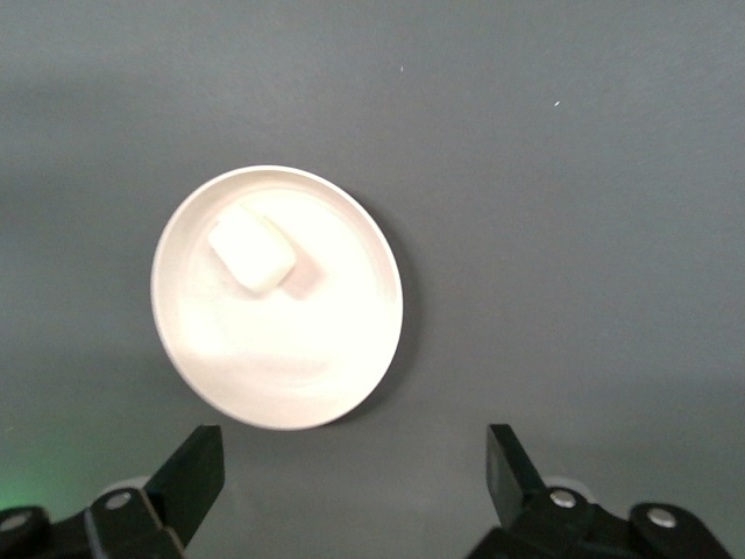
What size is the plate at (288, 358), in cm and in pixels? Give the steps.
Physical size ≈ 19.5 cm
Edges: (277, 167), (277, 427)
Size in the image = 427 − 167 = 260 px
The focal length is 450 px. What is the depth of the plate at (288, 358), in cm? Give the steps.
Depth = focal length × physical size ÷ size in the image = 450 × 19.5 ÷ 260 = 33.8 cm
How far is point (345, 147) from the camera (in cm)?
33.0
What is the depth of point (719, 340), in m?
0.303
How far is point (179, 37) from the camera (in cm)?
34.1
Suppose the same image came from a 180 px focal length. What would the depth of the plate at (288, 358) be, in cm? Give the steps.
Depth = focal length × physical size ÷ size in the image = 180 × 19.5 ÷ 260 = 13.5 cm
